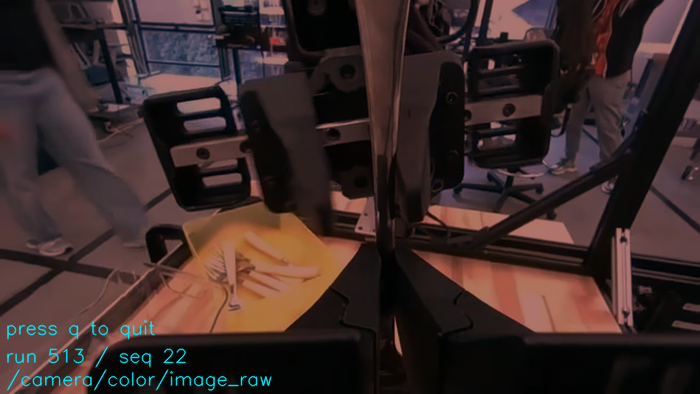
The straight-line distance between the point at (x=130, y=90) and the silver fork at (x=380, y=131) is 539.1 centimeters.
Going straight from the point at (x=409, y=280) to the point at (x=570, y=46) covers 243.7 centimeters.
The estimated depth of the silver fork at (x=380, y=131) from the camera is 10.0 centimeters.
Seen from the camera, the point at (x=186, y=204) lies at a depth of 17.7 centimeters.
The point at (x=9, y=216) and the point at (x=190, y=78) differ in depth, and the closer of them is the point at (x=9, y=216).
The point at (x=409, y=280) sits 8.1 centimeters from the camera.
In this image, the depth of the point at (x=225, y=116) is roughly 16.7 centimeters.
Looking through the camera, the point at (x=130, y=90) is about 446.7 centimeters away.
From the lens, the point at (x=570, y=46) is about 199.2 centimeters away.
